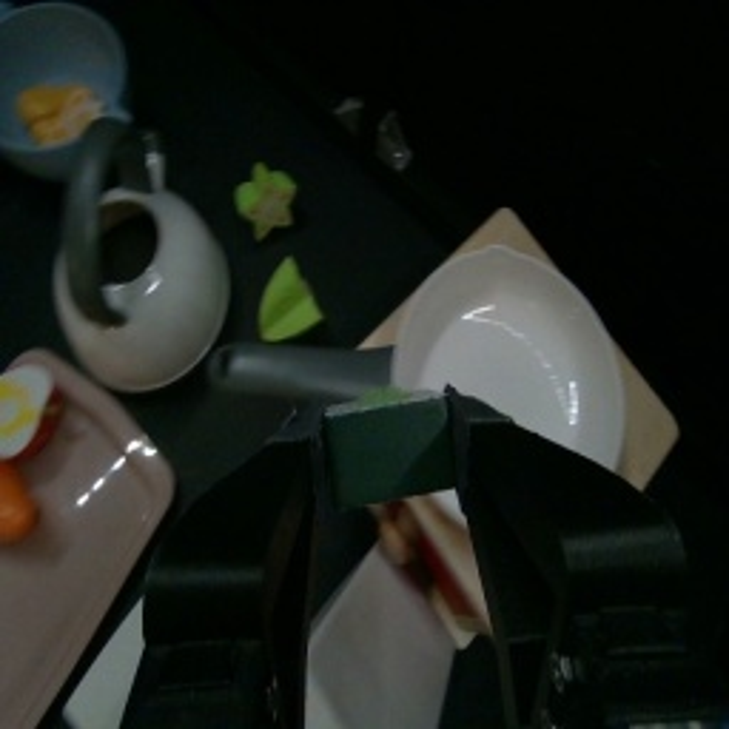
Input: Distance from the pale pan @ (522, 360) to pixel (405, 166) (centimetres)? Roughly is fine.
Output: 21 centimetres
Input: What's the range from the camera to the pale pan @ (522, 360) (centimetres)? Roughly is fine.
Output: 23 centimetres
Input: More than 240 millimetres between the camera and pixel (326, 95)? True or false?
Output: true
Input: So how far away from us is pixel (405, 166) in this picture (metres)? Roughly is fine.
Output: 0.39 metres
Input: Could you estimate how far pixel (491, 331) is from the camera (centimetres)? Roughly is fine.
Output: 24 centimetres
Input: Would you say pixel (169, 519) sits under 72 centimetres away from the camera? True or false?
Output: true
